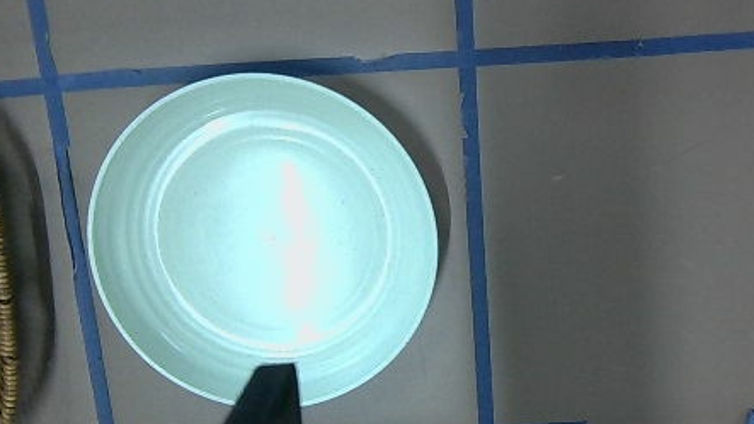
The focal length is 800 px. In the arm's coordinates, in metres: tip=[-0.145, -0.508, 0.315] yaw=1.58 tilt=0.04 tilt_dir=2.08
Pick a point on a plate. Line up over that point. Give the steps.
Plate: pixel (264, 223)
Where the gripper would land: (492, 158)
Gap right in the picture ≈ -0.134 m
Gap up in the picture ≈ -0.035 m
Picture right, in the arm's axes = (cos(yaw), sin(yaw)) = (cos(1.58), sin(1.58)) = (-0.009, 1.000)
Picture up, in the arm's axes = (-sin(yaw), cos(yaw)) = (-1.000, -0.009)
Move = gap right * picture right + gap up * picture up = -0.134 * (-0.009, 1.000) + (-0.035) * (-1.000, -0.009) = (0.036, -0.134) m
Target = tip + move = (-0.145, -0.508) + (0.036, -0.134) = (-0.109, -0.642) m
Length of the move = sqrt(0.036^2 + (-0.134)^2) = 0.139 m
Lined up already (within 0.02 m)? 0.139 >= 0.02, so no
